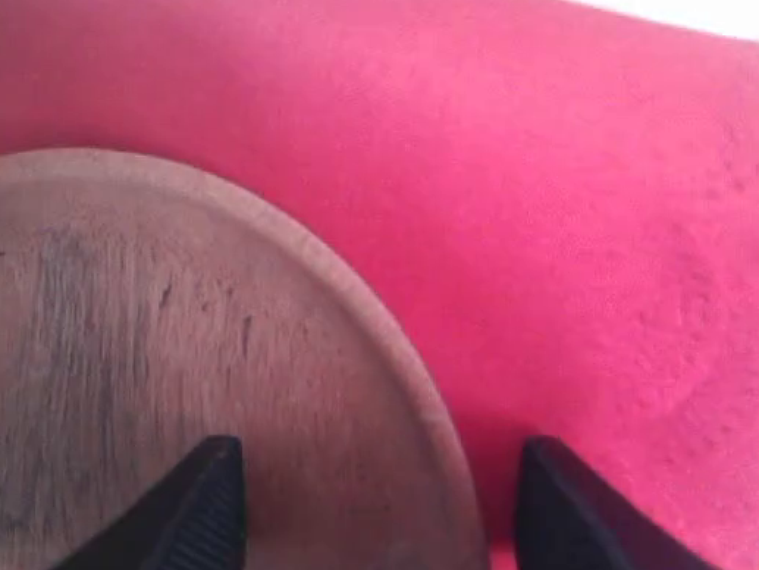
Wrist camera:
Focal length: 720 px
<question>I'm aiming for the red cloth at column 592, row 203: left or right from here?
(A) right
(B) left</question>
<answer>A</answer>
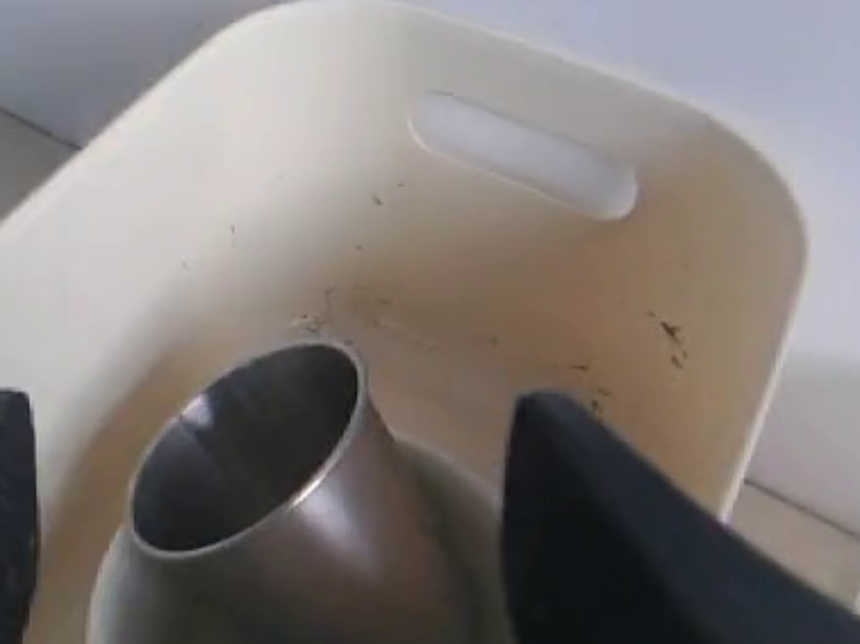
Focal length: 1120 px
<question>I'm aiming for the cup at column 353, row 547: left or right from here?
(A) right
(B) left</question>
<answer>A</answer>
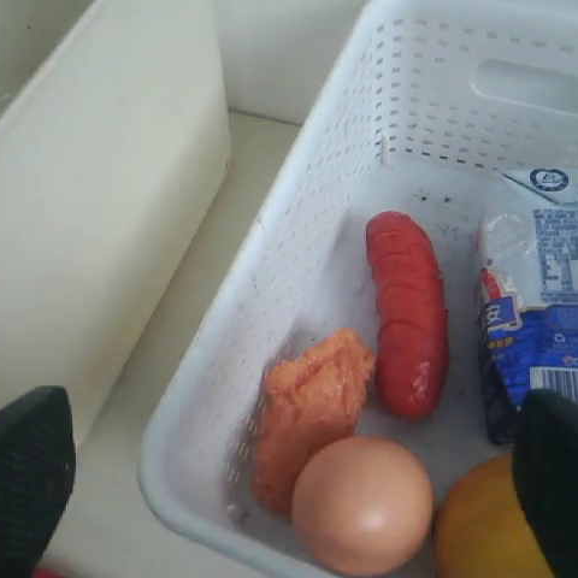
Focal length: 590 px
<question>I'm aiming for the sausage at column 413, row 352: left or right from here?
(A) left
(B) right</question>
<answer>B</answer>
